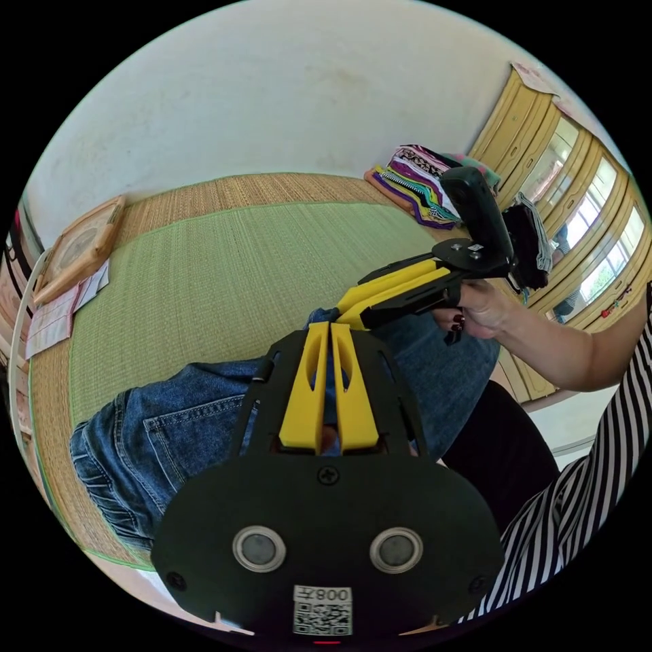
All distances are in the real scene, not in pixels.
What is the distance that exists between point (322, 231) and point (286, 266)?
25.4 cm

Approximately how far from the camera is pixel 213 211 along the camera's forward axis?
0.611 m

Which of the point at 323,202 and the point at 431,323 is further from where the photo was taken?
the point at 323,202

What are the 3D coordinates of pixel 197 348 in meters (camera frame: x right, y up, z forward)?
(-0.307, -0.036, 0.389)

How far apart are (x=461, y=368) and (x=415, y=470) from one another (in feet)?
1.938

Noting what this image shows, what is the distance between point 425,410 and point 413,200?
120.1 cm

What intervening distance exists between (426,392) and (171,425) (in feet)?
1.836

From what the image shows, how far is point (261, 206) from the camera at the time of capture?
0.683 metres

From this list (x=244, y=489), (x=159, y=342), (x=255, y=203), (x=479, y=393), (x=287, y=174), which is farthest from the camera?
(x=287, y=174)

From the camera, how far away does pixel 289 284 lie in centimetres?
53.6

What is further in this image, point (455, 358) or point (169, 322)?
point (455, 358)

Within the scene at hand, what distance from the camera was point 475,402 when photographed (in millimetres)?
452

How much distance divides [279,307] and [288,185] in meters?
0.801

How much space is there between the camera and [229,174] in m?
0.756

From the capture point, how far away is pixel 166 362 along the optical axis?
34.9 cm

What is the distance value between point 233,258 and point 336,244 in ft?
1.220

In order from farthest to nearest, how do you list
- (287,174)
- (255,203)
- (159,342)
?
(287,174) → (255,203) → (159,342)

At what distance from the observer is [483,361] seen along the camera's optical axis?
53.5cm

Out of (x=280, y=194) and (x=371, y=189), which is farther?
(x=371, y=189)

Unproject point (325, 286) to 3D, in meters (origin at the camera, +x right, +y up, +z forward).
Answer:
(-0.008, 0.140, 0.565)

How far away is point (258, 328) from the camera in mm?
453

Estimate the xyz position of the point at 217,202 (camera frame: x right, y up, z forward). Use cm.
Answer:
(-48.6, 57.0, 64.2)

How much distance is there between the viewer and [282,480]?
4.6cm
